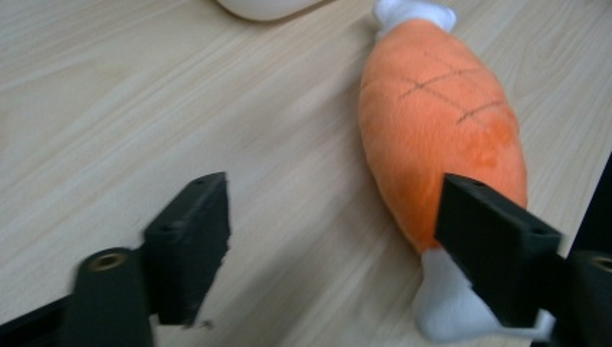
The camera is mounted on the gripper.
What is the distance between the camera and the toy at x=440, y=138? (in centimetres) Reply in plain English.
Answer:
From the lens, the toy at x=440, y=138 is about 12.6 centimetres away.
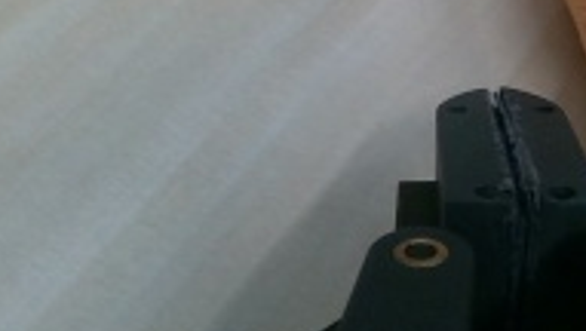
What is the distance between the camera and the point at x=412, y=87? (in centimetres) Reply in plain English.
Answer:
From the lens, the point at x=412, y=87 is about 13.2 centimetres away.
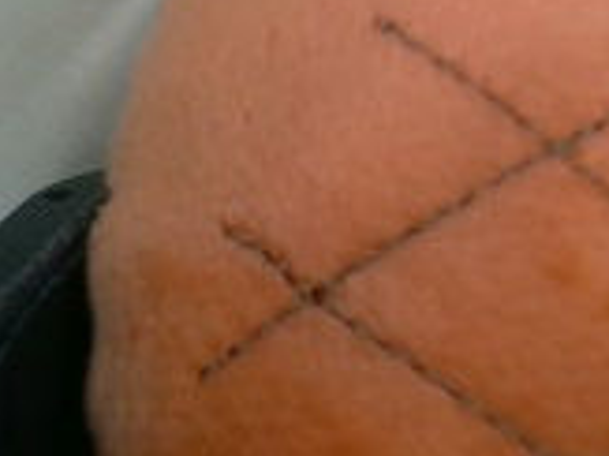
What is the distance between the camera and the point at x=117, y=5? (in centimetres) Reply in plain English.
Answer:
From the lens, the point at x=117, y=5 is about 11.7 centimetres away.
